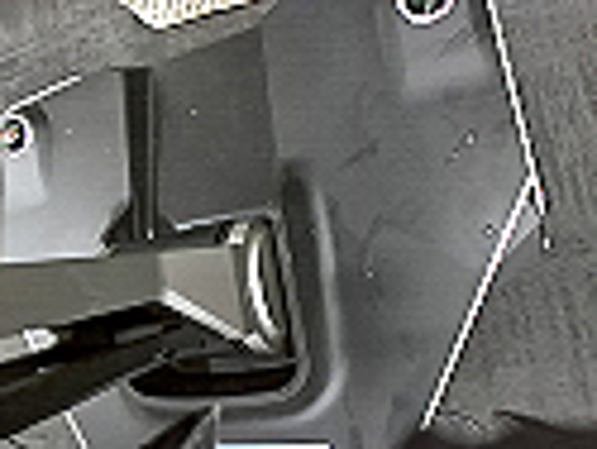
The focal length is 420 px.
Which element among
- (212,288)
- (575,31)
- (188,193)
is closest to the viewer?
(212,288)

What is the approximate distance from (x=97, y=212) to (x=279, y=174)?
23.9cm

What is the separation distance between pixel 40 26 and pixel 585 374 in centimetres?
119.9

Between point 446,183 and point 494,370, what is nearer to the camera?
point 446,183

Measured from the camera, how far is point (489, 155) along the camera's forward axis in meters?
0.376

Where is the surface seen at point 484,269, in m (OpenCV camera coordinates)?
(0.162, 0.040, 0.366)

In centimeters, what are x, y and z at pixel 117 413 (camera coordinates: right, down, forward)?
(-20.9, 21.8, 47.2)

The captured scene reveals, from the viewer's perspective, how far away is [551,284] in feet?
2.026

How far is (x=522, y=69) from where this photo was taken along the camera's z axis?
0.624 m

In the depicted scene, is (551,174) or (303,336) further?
(551,174)

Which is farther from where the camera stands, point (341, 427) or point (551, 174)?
point (551, 174)

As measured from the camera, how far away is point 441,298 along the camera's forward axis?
1.230 ft

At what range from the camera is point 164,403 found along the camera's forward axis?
425 millimetres

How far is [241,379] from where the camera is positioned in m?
0.433

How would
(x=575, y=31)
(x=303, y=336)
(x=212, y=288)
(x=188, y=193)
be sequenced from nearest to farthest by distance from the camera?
(x=212, y=288) < (x=303, y=336) < (x=188, y=193) < (x=575, y=31)

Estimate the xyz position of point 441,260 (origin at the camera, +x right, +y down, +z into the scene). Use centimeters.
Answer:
(12.9, 3.2, 37.8)

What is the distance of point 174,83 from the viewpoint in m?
0.544

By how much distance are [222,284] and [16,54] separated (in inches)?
35.54

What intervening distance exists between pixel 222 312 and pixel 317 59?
277 mm

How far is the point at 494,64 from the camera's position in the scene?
0.381m

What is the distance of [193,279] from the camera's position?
1.015 feet

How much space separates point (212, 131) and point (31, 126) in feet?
0.836

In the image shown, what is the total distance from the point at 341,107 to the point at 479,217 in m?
0.170
